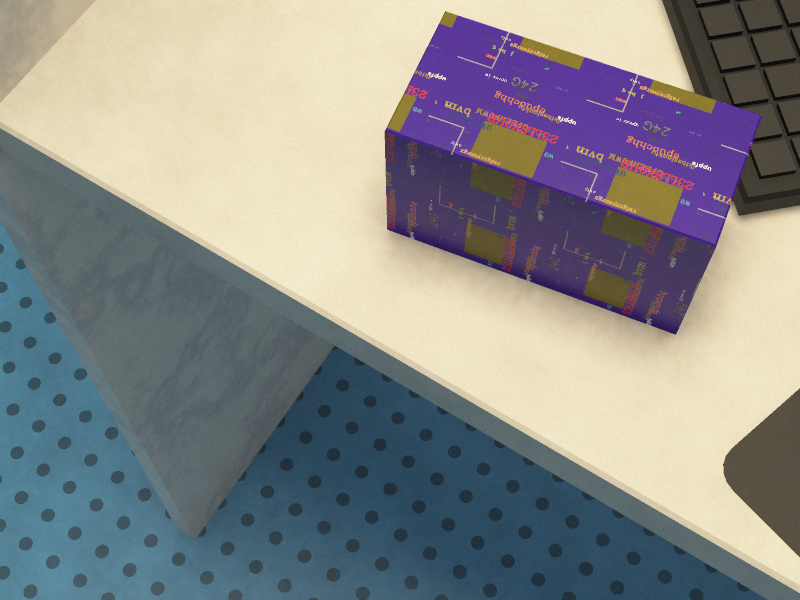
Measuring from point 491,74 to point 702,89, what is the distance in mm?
127

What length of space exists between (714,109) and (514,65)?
0.259ft

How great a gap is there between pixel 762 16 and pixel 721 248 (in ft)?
0.382

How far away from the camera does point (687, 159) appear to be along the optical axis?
0.481 m

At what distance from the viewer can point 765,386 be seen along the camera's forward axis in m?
0.524

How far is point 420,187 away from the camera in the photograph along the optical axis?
513mm

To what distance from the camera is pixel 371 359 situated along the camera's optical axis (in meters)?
0.551

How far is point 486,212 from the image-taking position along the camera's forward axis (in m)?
0.509

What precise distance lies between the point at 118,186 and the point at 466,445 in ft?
2.360

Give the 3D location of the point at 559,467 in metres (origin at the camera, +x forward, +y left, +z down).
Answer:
(0.527, -0.066, 0.069)

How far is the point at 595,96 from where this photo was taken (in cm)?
49.3

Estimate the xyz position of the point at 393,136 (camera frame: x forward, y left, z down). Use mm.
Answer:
(488, 2, -63)

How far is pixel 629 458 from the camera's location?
0.511 metres

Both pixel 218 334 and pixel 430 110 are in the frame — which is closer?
pixel 430 110

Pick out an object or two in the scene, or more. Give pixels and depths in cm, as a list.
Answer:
- box (563, 170): 47.9 cm

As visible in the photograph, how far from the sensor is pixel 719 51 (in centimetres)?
57.7

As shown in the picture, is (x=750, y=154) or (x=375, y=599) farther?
(x=375, y=599)

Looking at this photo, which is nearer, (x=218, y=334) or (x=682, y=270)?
(x=682, y=270)
